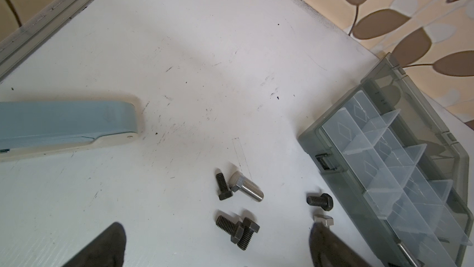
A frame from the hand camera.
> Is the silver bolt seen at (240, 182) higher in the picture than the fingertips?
Yes.
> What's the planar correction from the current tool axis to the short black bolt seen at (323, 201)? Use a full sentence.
To line the gripper up with the short black bolt seen at (323, 201) in its own frame, it should move 16.4 cm right and 13.5 cm down.
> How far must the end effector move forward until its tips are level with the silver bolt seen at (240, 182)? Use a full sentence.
Ignoring sideways offset, the silver bolt seen at (240, 182) is ahead of the fingertips along the gripper's axis by 13.0 cm.
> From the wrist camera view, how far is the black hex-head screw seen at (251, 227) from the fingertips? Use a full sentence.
Measured at the fingertips, my distance to the black hex-head screw seen at (251, 227) is 16.5 cm.
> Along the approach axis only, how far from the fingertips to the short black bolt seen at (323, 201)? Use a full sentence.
Along the gripper's pointing direction, the short black bolt seen at (323, 201) lies ahead of the fingertips by 14.5 cm.
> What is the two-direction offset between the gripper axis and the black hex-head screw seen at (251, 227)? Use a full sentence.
To line the gripper up with the black hex-head screw seen at (251, 227) in its own frame, it should move 4.4 cm right and 12.5 cm down.
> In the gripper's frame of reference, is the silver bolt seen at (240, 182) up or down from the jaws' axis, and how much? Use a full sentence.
The up/down offset of the silver bolt seen at (240, 182) from the tool axis, in gripper coordinates, is 8.6 cm down.
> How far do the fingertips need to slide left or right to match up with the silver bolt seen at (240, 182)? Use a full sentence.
Measured left/right from the fingertips, the silver bolt seen at (240, 182) sits 3.1 cm right.
